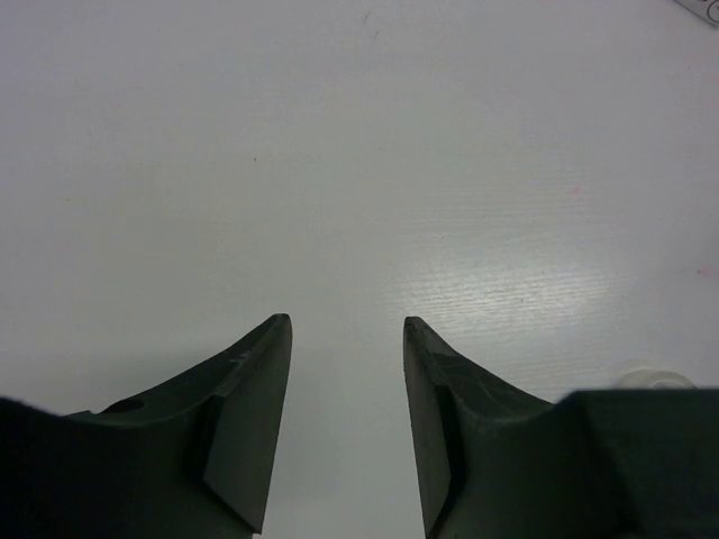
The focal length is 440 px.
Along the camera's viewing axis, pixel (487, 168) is 32 cm out.
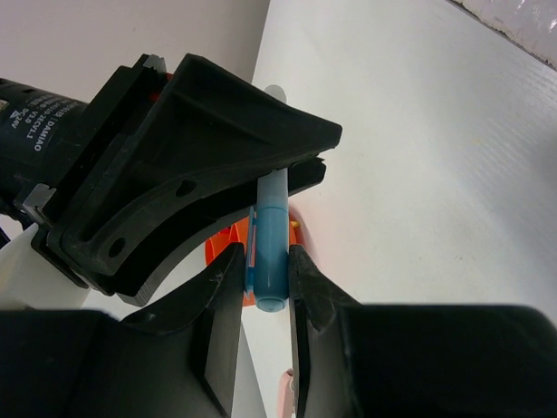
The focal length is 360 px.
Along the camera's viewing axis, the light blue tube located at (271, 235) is 15 cm out.
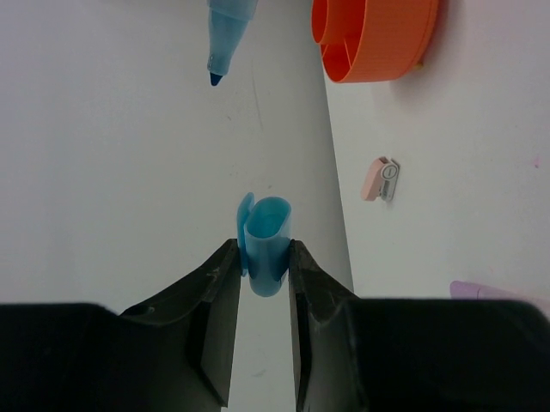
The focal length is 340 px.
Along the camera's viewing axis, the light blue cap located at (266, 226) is 13 cm out.
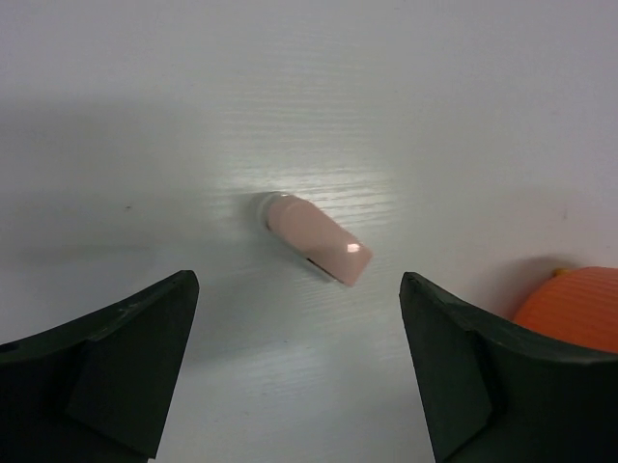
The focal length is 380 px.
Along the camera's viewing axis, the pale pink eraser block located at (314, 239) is 18 cm out.
